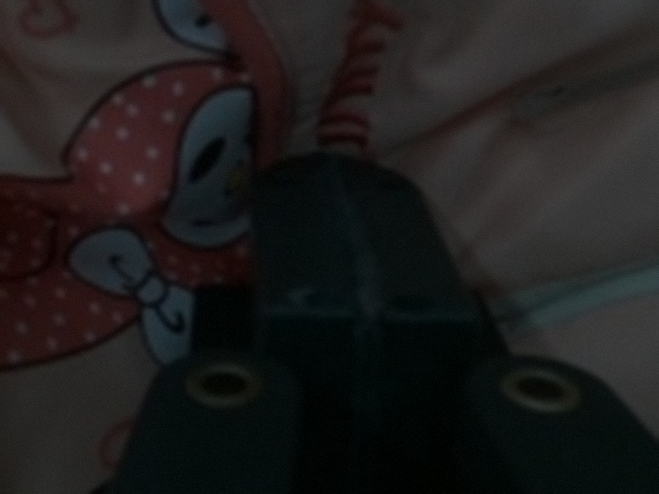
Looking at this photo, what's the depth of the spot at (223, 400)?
0.072 m
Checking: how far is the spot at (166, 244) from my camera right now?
0.093 m
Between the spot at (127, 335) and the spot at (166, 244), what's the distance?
0.010 m
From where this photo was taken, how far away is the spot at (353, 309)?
0.079 m
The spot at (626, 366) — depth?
0.108 m
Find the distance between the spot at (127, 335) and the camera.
0.095 m
